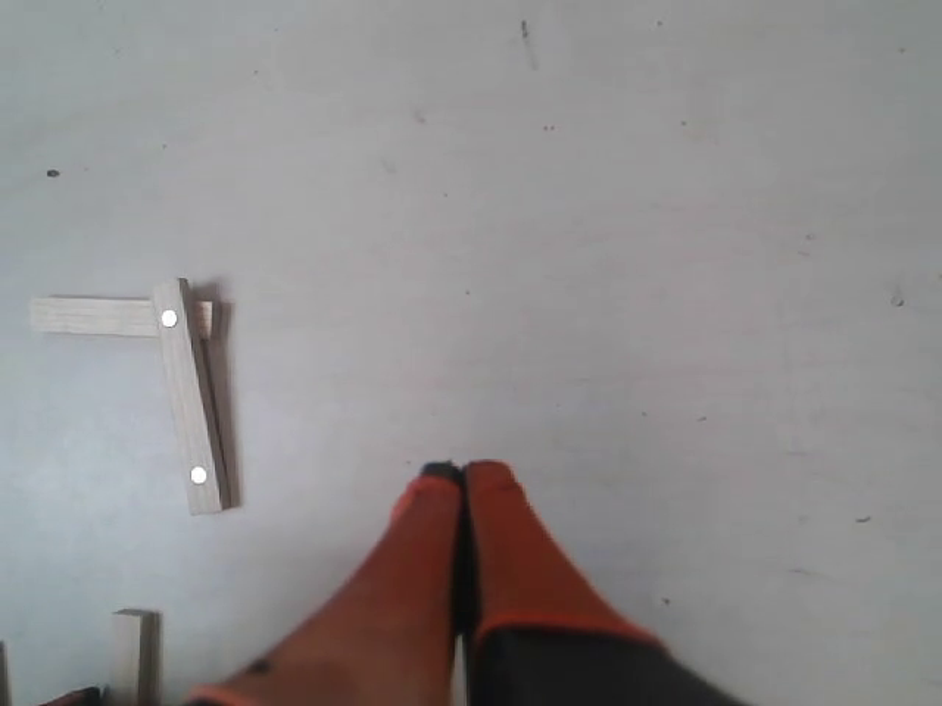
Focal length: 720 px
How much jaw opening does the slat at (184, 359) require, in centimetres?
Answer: 1.8 cm
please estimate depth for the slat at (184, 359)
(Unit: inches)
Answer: 13.3 in
